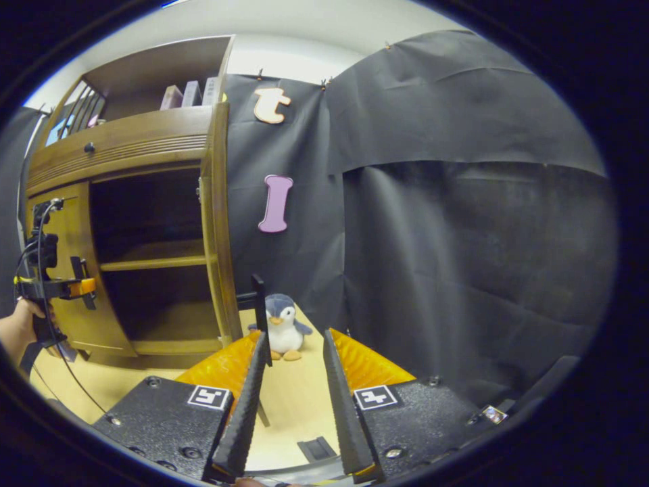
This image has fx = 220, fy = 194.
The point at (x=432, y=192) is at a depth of 22.6 inches.
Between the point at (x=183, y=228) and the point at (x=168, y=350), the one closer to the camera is the point at (x=168, y=350).
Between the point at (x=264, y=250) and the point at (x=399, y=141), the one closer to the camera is the point at (x=399, y=141).
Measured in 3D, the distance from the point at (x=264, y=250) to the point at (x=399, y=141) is 32.3 inches.
